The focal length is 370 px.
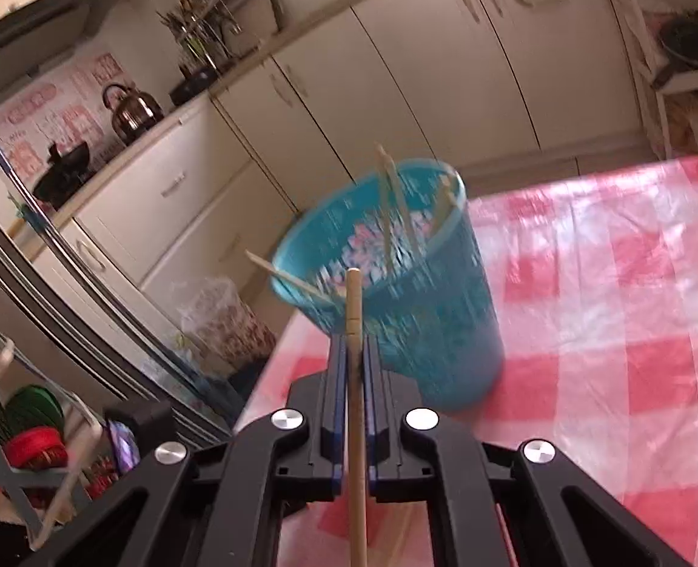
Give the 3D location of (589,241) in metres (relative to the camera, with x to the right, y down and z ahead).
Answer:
(0.230, -0.036, 0.303)

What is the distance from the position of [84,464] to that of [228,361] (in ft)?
2.476

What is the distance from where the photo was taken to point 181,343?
102.5 cm

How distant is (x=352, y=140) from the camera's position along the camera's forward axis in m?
1.311

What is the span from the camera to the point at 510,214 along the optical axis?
39.1cm

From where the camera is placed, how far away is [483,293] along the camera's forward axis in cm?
22.2

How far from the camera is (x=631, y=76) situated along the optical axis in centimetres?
71.2

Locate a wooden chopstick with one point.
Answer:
(356,456)

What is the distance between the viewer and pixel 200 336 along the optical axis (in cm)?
104.2

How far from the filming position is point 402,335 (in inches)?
8.09

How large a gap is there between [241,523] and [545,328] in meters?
0.289

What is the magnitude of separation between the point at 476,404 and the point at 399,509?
0.100 m

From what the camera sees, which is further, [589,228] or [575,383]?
[589,228]

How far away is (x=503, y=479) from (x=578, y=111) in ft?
3.893

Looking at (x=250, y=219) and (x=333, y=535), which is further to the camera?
(x=250, y=219)

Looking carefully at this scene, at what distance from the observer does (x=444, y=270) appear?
0.186 m

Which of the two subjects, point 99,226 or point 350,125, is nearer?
point 99,226

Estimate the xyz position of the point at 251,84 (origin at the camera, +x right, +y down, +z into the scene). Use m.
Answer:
(-0.382, -0.760, 1.258)

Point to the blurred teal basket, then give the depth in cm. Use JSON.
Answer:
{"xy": [416, 311], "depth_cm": 19.4}
